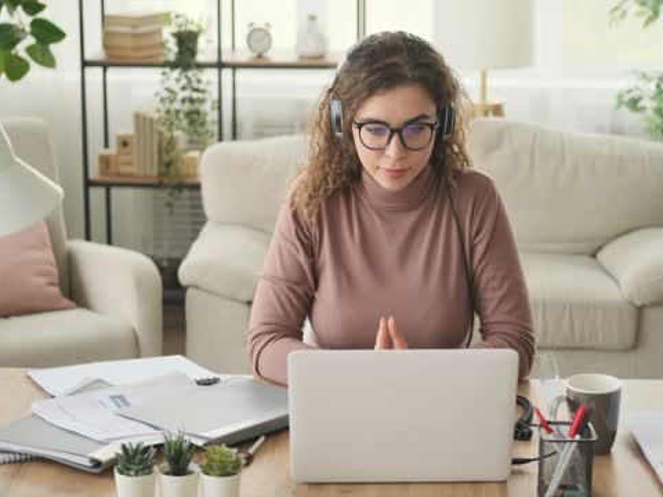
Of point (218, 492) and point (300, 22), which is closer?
point (218, 492)

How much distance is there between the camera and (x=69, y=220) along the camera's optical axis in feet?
17.0

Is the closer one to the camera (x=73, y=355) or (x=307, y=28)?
(x=73, y=355)

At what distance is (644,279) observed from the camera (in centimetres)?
368

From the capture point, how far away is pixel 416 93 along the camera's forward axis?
2122 mm

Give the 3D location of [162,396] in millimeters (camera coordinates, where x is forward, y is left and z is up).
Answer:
(1958, 247, -217)

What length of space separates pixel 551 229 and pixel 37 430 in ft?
8.41

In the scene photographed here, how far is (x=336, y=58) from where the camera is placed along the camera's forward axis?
15.5 ft

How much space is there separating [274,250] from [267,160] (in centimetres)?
191

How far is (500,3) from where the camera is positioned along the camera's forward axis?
14.3ft

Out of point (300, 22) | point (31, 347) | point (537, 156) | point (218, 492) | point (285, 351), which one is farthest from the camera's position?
point (300, 22)

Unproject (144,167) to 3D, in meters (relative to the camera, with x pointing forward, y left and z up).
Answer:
(4.74, 0.66, 0.29)

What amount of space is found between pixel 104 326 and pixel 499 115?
178 cm

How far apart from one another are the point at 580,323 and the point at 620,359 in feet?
0.50

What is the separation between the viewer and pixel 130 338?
354 cm

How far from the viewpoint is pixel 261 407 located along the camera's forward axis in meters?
1.93

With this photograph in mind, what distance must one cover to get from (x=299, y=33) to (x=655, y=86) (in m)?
1.27

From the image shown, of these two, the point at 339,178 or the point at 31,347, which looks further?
the point at 31,347

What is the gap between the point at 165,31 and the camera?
506 centimetres

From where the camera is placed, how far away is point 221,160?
4.12 m

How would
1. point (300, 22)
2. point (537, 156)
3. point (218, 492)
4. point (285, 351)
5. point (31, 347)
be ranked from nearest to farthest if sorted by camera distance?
point (218, 492) → point (285, 351) → point (31, 347) → point (537, 156) → point (300, 22)

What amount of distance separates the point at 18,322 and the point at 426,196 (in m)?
1.64

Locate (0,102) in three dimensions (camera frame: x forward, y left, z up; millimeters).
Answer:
(5031, 1239, 546)
